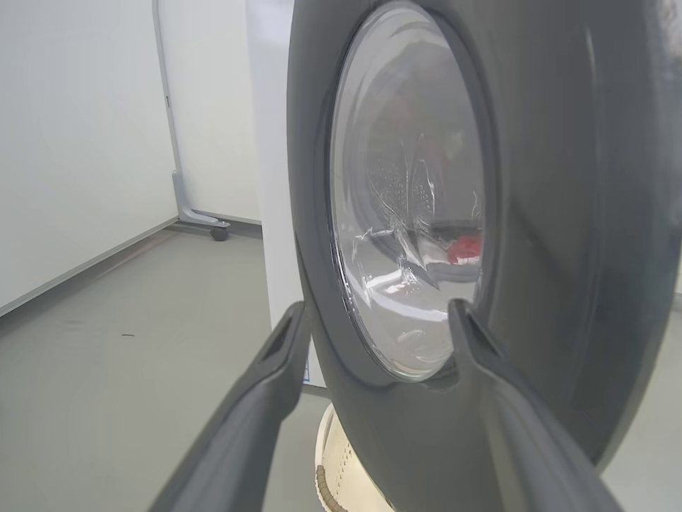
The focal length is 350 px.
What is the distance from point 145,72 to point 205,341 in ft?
2.357

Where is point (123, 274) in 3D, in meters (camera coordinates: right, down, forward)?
(-0.515, 0.046, 0.871)

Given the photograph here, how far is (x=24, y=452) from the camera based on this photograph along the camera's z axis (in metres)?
0.491

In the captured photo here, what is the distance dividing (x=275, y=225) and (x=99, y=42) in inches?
27.57

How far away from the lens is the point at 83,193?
2.899ft

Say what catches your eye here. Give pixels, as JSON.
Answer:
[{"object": "door", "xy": [558, 212]}]

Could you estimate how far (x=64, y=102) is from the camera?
0.791 m

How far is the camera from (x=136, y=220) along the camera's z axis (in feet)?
3.483

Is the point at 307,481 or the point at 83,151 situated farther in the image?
the point at 83,151

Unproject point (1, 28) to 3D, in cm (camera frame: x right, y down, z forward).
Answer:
(-62.2, -41.7, 66.3)

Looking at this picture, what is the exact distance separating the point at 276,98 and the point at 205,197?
0.833 meters

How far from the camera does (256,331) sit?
78.0cm

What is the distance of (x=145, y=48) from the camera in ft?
3.045

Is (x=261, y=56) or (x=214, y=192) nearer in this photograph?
(x=261, y=56)

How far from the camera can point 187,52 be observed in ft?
3.155

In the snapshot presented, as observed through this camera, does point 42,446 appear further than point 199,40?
No

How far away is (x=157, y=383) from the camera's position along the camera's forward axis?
626 mm

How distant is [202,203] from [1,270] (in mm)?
535
